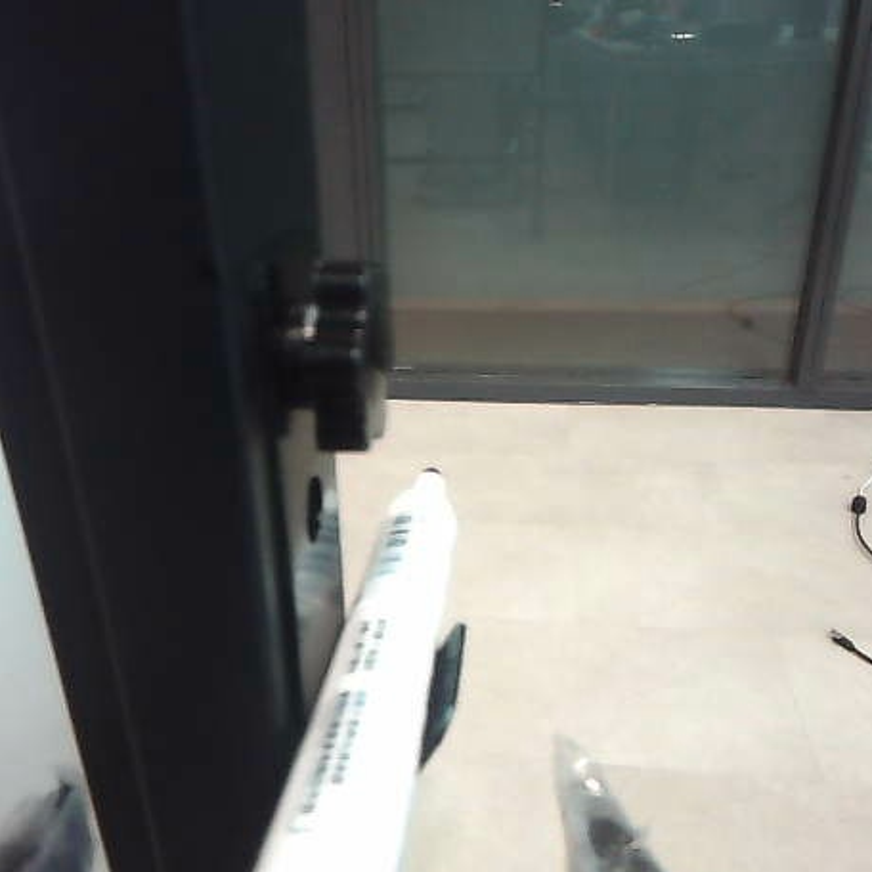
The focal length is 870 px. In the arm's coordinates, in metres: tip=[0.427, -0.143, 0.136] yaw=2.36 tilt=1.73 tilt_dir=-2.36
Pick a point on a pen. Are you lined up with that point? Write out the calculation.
Pen: at (368, 718)
Where the gripper would land if it went straight down: (326, 801)
Offset right in the picture ≈ 0.004 m
Offset up in the picture ≈ 0.014 m
Picture right, in the arm's axes = (cos(yaw), sin(yaw)) = (cos(2.36), sin(2.36)) = (-0.710, 0.704)
Picture up, in the arm's axes = (-sin(yaw), cos(yaw)) = (-0.704, -0.710)
Move = offset right * picture right + offset up * picture up = 0.004 * (-0.710, 0.704) + 0.014 * (-0.704, -0.710) = (-0.013, -0.007) m
Target = tip + move = (0.427, -0.143) + (-0.013, -0.007) = (0.414, -0.150) m
Distance to move = sqrt((-0.013)^2 + (-0.007)^2) = 0.015 m
Lined up (within 0.02 m)? 0.015 < 0.02, so yes
